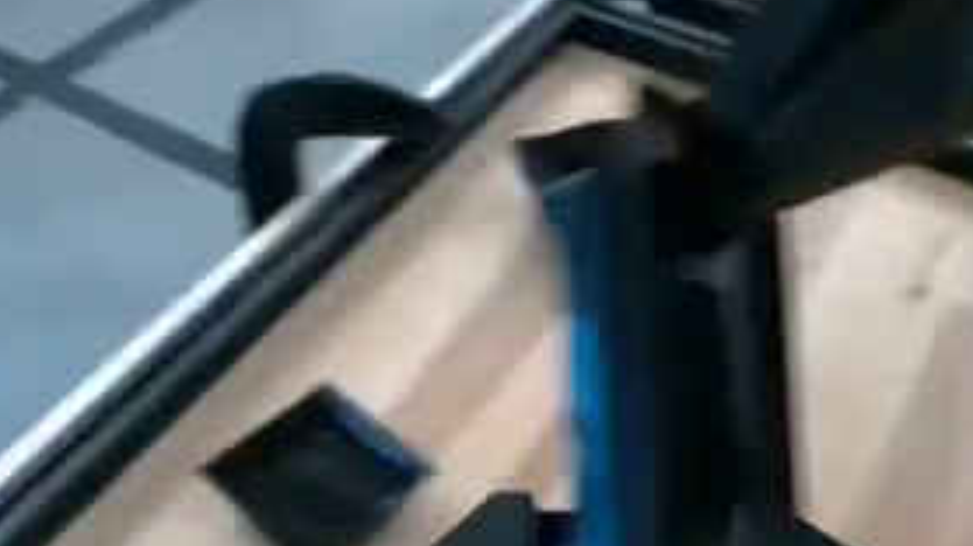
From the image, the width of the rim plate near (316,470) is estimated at 5.9 cm.
